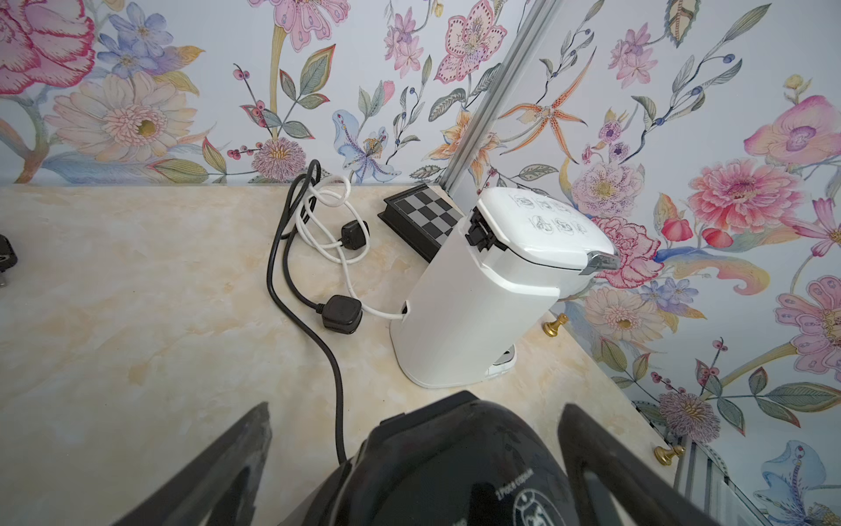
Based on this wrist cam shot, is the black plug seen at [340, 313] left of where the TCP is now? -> yes
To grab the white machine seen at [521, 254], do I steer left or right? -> right
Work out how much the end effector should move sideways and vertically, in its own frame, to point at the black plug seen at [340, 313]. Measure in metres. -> left: 0.093 metres, then down: 0.131 metres
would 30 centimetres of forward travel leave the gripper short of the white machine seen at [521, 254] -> no
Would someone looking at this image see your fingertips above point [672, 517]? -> yes
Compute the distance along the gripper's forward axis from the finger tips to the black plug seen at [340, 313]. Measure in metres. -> around 0.228 metres
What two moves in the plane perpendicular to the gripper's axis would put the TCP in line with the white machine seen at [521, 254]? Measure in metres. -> right: 0.092 metres, then down: 0.027 metres
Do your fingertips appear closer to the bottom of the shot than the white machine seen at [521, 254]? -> yes
